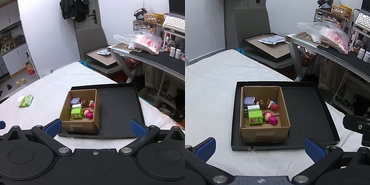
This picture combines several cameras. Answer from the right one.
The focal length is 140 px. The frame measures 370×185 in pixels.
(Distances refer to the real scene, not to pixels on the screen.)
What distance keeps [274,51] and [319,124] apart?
676mm

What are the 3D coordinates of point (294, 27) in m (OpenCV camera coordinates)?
(0.155, -0.556, 1.099)

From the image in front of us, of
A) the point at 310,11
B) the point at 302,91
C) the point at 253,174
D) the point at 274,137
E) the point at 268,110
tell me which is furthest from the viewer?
the point at 310,11

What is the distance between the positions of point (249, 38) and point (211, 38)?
3.027 feet

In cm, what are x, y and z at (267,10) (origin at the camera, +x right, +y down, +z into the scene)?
(-7.0, -79.4, 116.6)

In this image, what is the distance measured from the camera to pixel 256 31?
44.69 inches

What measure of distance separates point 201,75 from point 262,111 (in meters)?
0.430

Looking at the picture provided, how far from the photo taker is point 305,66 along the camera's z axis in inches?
36.98

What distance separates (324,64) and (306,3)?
1.691 feet

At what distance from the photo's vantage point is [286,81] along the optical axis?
2.377 ft

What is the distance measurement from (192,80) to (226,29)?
4.384 ft

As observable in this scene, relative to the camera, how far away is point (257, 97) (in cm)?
54.1

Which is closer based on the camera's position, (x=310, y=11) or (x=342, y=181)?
(x=342, y=181)

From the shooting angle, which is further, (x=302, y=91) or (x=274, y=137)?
(x=302, y=91)

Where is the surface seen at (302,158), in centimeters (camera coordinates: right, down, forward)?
(8.6, 21.2, 41.5)

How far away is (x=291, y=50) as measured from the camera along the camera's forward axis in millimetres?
765

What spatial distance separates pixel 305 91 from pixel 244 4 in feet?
4.108

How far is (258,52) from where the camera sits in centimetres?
102.2

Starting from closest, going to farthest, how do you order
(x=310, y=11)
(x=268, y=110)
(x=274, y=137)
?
(x=274, y=137) → (x=268, y=110) → (x=310, y=11)

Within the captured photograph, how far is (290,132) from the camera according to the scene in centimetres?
48.9

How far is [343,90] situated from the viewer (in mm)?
984

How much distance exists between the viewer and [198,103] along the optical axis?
0.528m

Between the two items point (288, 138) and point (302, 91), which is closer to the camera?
point (288, 138)
